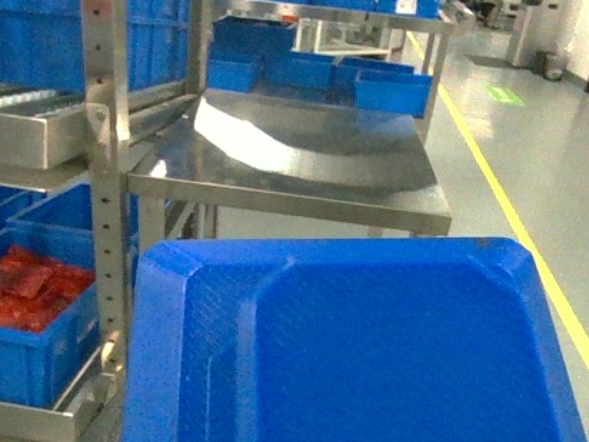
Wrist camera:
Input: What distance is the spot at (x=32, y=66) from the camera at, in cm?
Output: I'd estimate 124 cm.
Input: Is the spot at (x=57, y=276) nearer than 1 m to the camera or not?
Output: No.
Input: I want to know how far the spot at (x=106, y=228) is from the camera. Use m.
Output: The depth is 0.98 m.
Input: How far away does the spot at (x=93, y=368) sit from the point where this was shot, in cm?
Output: About 117 cm from the camera.
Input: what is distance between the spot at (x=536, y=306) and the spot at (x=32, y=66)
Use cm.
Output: About 137 cm, straight-line.
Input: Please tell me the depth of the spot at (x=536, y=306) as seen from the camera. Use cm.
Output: Looks like 7 cm.
